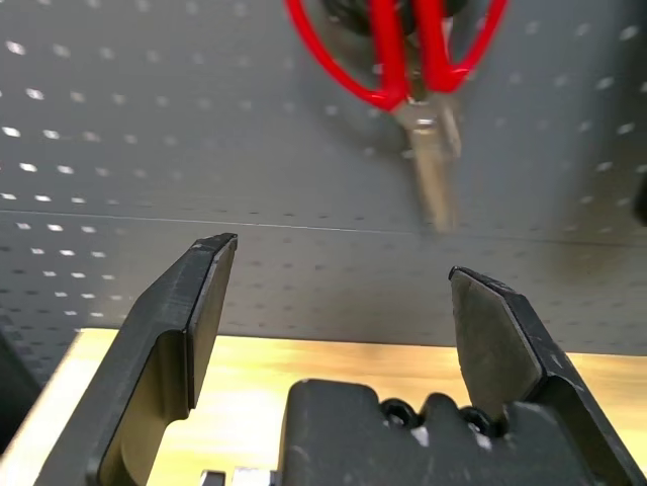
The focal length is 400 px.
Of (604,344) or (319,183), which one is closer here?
(319,183)

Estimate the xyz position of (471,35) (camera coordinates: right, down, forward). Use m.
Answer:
(0.072, -0.099, 0.186)

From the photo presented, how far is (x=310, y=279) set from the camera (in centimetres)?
29.5

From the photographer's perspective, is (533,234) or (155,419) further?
(533,234)

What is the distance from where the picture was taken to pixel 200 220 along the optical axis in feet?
0.864

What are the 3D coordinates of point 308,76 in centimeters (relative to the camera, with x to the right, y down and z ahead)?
(-0.6, -8.6, 20.3)

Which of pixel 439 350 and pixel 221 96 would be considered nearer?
pixel 221 96

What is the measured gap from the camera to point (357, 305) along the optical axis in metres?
0.311

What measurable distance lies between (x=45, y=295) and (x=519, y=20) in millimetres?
366

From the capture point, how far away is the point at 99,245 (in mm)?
280

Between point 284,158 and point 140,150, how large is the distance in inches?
3.33

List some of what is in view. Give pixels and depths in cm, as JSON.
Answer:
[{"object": "scissors", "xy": [414, 82], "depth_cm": 19.2}]

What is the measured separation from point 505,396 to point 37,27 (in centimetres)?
24.8

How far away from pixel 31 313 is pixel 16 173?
142 mm

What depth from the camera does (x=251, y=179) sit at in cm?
24.3

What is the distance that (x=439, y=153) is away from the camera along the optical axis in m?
0.219

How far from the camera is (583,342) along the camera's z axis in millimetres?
331

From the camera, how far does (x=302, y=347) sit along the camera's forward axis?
34.2 cm
